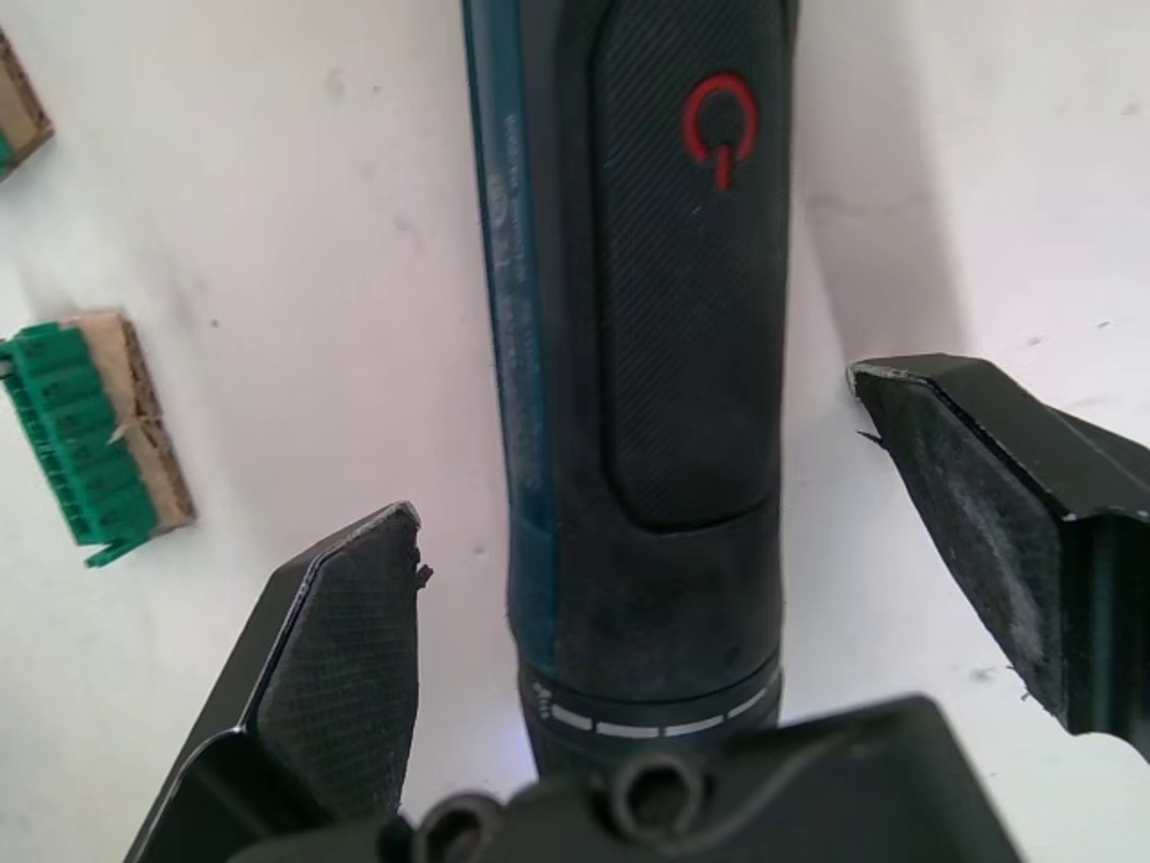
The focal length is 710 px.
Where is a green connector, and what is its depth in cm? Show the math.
Position in the image: (54, 385)
Opposite edges: (29, 327), (128, 551)
Apparent size = √((128 - 29)² + (551 - 327)²) = 245 px
True size ≈ 4.6 cm
Depth = focal length × true size / apparent size = 710 × 4.6 / 245 = 13.3 cm
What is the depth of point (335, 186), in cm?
11.0
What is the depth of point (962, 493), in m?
0.077
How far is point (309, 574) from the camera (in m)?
0.079
